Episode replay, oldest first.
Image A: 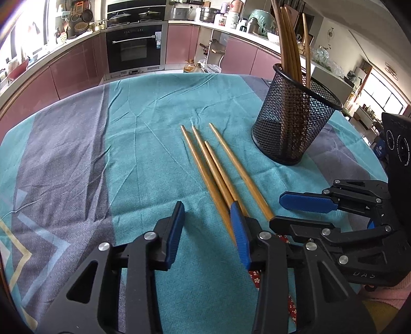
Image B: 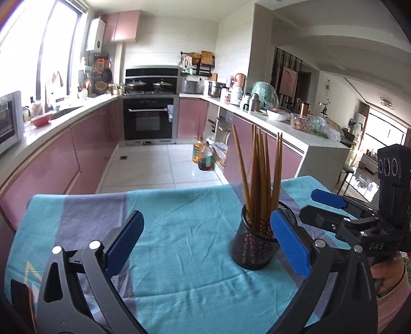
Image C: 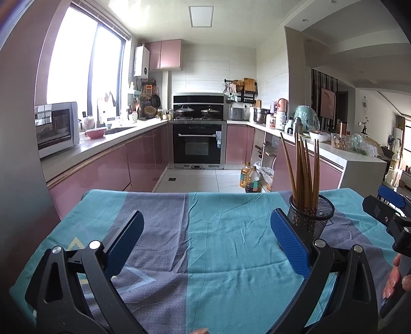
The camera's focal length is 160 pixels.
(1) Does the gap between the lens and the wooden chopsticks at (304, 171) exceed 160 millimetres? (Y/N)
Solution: Y
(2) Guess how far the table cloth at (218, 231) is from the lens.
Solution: ~297 millimetres
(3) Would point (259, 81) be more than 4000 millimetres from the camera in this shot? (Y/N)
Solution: N
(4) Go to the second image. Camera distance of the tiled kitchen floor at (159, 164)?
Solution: ~1847 millimetres
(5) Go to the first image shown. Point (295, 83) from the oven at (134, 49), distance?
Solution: ~2234 millimetres
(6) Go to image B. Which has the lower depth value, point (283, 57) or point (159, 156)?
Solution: Point (159, 156)
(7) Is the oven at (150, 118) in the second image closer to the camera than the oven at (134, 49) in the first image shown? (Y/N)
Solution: N
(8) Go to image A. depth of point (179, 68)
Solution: ~1960 millimetres
